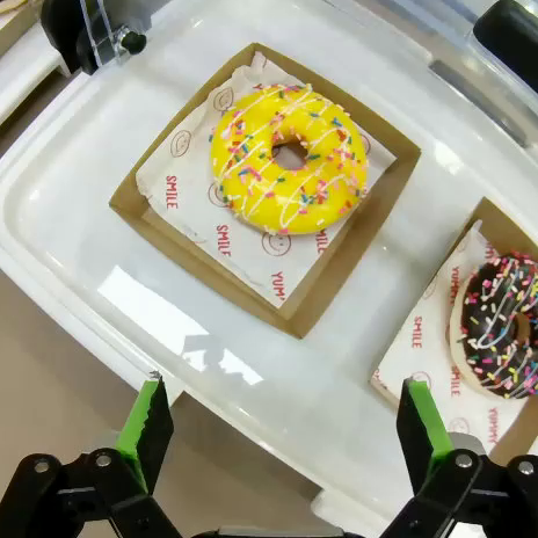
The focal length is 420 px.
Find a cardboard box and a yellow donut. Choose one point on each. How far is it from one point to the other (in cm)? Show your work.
Cardboard box: at (307, 303), depth ≈ 24.5 cm
Yellow donut: at (281, 201), depth ≈ 22.4 cm
Offset in the image plane ≈ 5.9 cm
Depth offset = 24.5 − 22.4 = 2.1 cm
Distance = √(offset in the image plane² + depth offset²) = √(5.9² + 2.1²) = 6.3 cm
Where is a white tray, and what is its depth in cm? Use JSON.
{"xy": [302, 398], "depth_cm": 24.1}
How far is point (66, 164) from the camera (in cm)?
24.5
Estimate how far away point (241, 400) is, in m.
0.235
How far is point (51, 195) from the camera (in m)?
0.241
